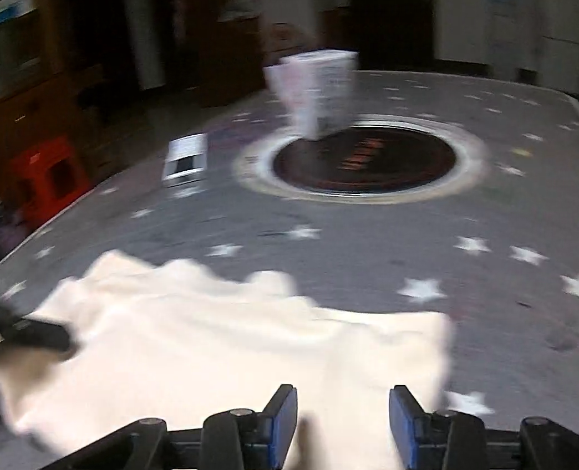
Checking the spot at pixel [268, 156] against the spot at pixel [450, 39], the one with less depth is the spot at pixel [268, 156].
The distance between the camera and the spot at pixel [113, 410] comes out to 8 inches.
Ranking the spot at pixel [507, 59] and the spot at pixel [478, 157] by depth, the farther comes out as the spot at pixel [507, 59].
